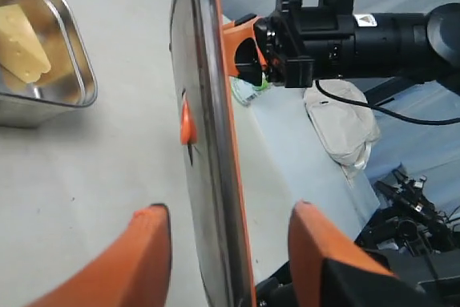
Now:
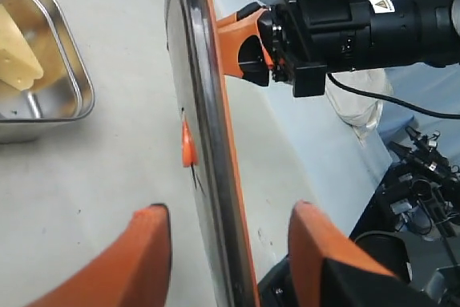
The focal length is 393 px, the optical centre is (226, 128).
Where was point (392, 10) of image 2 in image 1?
[374, 24]
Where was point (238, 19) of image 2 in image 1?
[236, 25]
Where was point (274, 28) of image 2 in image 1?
[268, 33]
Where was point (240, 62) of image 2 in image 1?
[236, 63]
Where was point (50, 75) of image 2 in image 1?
[56, 71]
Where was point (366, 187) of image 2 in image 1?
[353, 225]
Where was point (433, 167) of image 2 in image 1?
[419, 208]
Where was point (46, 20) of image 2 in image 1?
[57, 22]
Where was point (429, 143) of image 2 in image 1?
[416, 184]
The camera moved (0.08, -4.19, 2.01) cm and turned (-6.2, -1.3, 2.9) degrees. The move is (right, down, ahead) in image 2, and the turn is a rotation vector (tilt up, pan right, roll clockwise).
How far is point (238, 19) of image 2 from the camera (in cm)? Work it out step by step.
Same point in image 1: (236, 25)
Lens distortion: small
Without the rotation = (236, 25) rotated by (6.2, 1.3, -2.9) degrees = (239, -23)
Disparity in y = -23 - 19 = -42 px
Pixels from centre = -23 - 128 = -151 px
Depth = (focal length * move down - pixels from centre * move ahead) / disparity = (393 * (-4.19) - (-151) * 2.01) / (-42) = (-1646.67 - (-303.51)) / (-42) = -1343.16 / (-42) = 32.0 cm
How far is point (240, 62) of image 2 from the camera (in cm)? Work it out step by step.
Same point in image 1: (236, 63)
Lens distortion: small
Without the rotation = (236, 63) rotated by (6.2, 1.3, -2.9) degrees = (241, 18)
Disparity in y = 18 - 62 = -44 px
Pixels from centre = 18 - 128 = -110 px
Depth = (focal length * move down - pixels from centre * move ahead) / disparity = (393 * (-4.19) - (-110) * 2.01) / (-44) = (-1646.67 - (-221.1)) / (-44) = -1425.57 / (-44) = 32.4 cm
